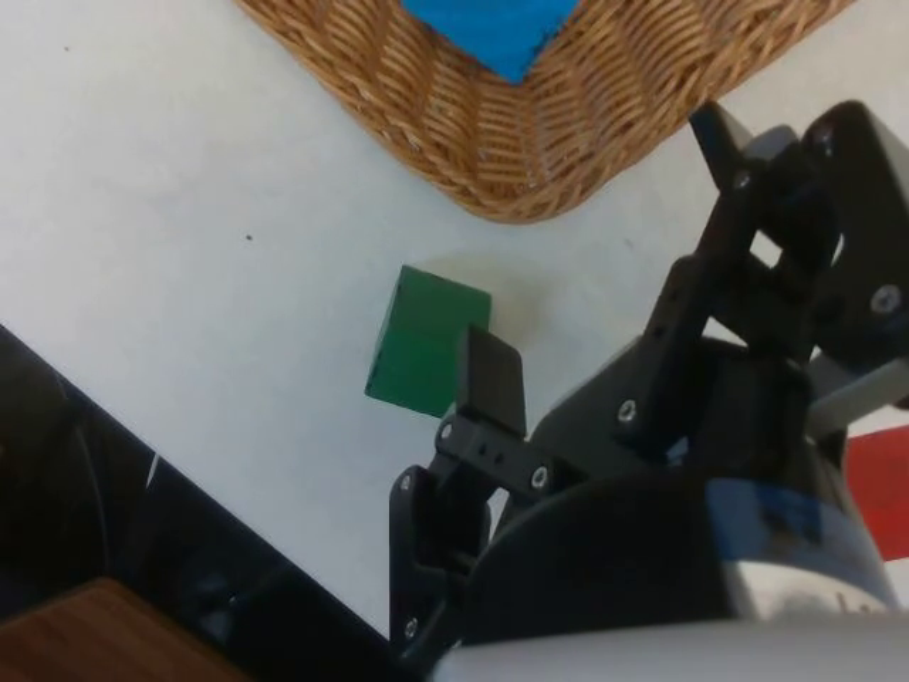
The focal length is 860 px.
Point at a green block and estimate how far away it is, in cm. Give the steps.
Position in the image: (431, 311)
Endpoints: (408, 406), (450, 282)
Size in pixels = sqrt((450 - 408)^2 + (406 - 282)^2) = 131 px
Actual size: about 6.6 cm
Depth = focal length * actual size / size in pixels = 860 * 6.6 / 131 = 43.3 cm
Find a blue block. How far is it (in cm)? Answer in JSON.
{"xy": [503, 31], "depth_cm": 28.9}
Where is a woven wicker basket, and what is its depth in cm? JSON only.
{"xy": [519, 152], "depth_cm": 35.1}
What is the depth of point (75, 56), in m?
0.383
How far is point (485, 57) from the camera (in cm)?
29.5
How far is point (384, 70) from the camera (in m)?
0.325
